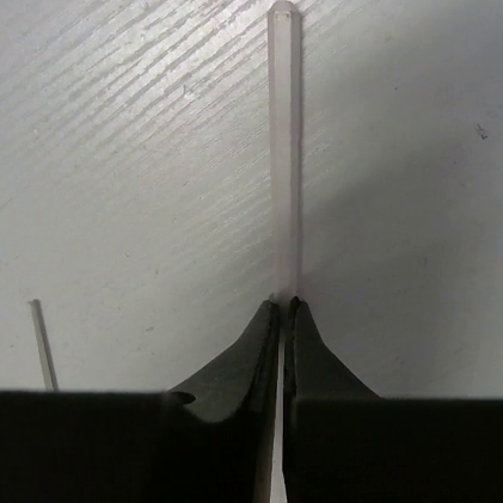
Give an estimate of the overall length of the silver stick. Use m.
0.084

